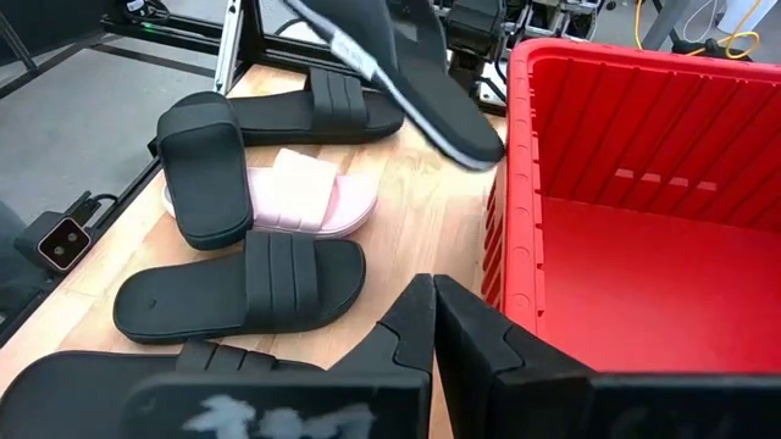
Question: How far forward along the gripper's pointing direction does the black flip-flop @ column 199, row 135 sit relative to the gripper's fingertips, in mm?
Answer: 355

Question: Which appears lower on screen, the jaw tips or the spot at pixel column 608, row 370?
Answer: the spot at pixel column 608, row 370

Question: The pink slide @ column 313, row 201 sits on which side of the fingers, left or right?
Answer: left

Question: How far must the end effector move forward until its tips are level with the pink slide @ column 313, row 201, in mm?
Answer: 328

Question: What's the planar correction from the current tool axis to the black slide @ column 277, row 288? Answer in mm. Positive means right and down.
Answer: (-116, 128)

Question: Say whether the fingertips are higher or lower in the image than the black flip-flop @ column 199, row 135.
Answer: lower

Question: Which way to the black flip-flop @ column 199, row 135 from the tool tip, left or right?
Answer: left

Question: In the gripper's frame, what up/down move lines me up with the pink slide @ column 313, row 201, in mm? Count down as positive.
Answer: 78

